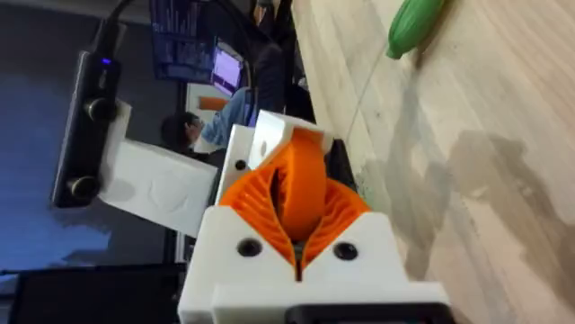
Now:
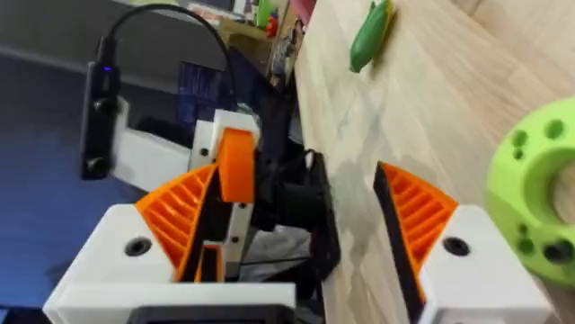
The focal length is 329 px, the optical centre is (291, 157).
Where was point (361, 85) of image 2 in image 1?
[401, 74]
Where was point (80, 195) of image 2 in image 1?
hidden
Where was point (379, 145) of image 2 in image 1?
[432, 165]
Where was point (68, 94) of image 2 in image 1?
[25, 34]
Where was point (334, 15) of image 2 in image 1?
out of view
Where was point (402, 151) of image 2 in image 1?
[471, 190]
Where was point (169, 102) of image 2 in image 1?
[141, 34]
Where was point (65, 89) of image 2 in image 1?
[19, 29]
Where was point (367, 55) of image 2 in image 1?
[412, 40]
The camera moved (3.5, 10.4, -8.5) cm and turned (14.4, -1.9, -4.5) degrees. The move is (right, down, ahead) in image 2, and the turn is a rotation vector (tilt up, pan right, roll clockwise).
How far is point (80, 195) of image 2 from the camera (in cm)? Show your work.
In image 1: hidden, so can't triangulate
Estimated depth ~ 207.7 cm
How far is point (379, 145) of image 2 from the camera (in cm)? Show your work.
In image 1: (432, 165)
Lens distortion: small
Without the rotation = (432, 165) rotated by (-14.4, 1.9, 4.5) degrees = (447, 263)
Shift in y = 263 - 145 = 118 px
Pixels from centre = 263 - 157 = 106 px
Depth = (focal length * move down - pixels from centre * move ahead) / shift = (329 * 10.4 - 106 * (-8.5)) / 118 = (3421.6 - (-901)) / 118 = 4322.6 / 118 = 36.6 cm
